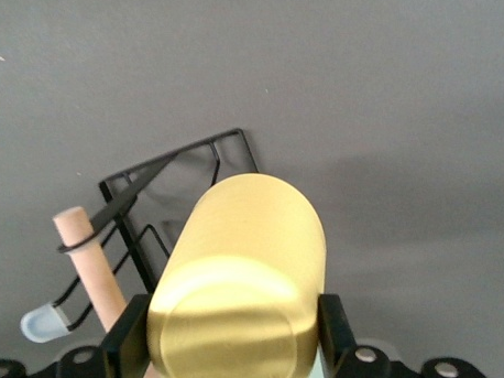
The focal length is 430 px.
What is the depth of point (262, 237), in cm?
14.4
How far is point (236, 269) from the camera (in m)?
0.128
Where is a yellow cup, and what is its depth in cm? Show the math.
Location: (231, 322)
Edge pixels: (157, 287), (316, 303)
Size in the image = √((316 − 157)² + (303 − 287)²) = 160 px
Real size ≈ 5.1 cm
Distance = focal length × real size ÷ size in the image = 430 × 5.1 ÷ 160 = 13.7 cm
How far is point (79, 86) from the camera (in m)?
0.350
